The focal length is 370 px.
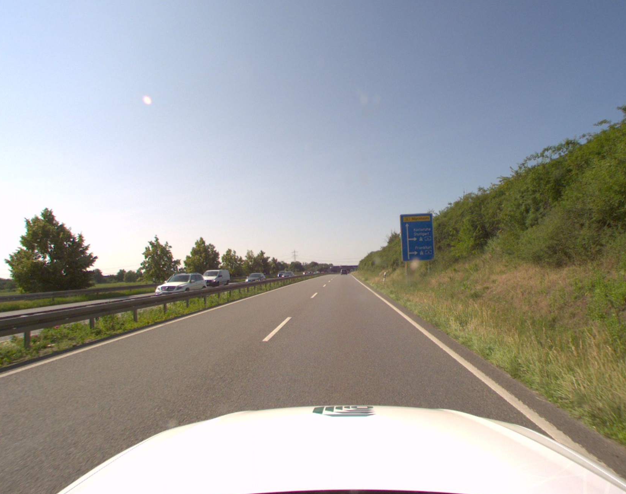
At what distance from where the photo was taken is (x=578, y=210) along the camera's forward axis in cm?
1060

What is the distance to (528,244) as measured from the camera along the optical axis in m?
13.6

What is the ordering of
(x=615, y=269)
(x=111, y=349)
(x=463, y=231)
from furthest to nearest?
(x=463, y=231) > (x=615, y=269) > (x=111, y=349)

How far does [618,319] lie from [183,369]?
7.98 meters

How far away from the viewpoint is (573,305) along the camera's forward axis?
868 cm

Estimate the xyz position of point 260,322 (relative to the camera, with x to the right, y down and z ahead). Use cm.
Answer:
(-147, 214, 1052)

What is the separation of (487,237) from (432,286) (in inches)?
200

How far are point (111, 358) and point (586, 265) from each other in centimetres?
1188

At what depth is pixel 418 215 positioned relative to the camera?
28.1 m

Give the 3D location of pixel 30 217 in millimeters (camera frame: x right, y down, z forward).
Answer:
(-20985, -2083, 29397)

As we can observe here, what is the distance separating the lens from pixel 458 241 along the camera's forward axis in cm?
2184

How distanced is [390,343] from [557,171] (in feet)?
37.3

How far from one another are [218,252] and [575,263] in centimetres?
5319

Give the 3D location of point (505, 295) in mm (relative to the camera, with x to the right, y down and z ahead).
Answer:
(6913, 1724, 12662)

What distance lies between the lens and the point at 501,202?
19.8m

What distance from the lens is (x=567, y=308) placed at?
8719 millimetres

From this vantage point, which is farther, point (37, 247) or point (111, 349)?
point (37, 247)

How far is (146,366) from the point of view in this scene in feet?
19.8

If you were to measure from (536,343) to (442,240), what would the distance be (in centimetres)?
2285

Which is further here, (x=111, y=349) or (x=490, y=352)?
(x=111, y=349)

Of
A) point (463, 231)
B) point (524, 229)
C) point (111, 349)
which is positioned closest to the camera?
point (111, 349)

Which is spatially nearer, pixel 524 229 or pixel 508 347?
pixel 508 347

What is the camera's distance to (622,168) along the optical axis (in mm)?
8914
